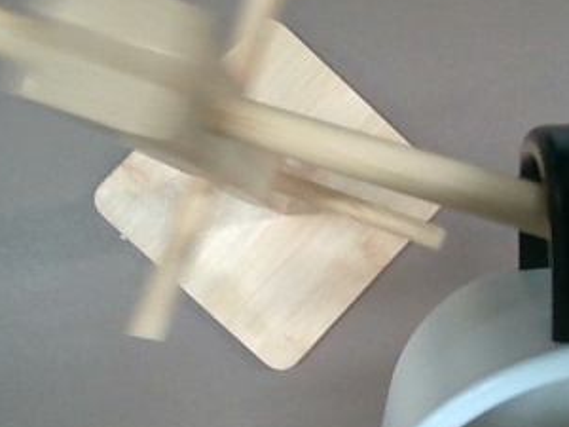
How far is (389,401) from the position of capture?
147 millimetres

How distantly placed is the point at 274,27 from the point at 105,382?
0.24 metres

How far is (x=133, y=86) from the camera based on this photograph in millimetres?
139

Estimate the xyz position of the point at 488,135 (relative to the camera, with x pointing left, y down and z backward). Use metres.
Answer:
(-0.132, -0.051, -0.466)

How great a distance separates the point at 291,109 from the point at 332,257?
96 millimetres

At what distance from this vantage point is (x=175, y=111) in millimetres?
142

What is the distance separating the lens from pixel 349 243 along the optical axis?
1.512 ft

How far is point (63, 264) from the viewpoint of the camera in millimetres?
482

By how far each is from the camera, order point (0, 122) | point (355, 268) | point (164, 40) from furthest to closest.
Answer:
point (0, 122)
point (355, 268)
point (164, 40)

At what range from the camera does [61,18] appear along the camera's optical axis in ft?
0.45

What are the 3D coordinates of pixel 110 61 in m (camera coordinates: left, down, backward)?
(0.030, -0.027, -0.138)

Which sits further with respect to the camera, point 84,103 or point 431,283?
point 431,283

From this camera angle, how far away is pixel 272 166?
22.2cm

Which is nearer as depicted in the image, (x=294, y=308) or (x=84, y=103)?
(x=84, y=103)

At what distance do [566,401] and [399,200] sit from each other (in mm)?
286

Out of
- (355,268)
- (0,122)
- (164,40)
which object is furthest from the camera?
(0,122)

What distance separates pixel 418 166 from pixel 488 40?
13.96 inches

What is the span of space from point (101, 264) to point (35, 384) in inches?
3.29

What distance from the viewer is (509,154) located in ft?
1.52

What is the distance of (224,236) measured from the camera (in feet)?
1.53

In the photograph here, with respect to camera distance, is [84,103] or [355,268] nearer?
[84,103]

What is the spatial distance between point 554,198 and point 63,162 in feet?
1.35

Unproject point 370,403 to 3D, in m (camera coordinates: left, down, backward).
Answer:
(-0.055, 0.121, -0.462)
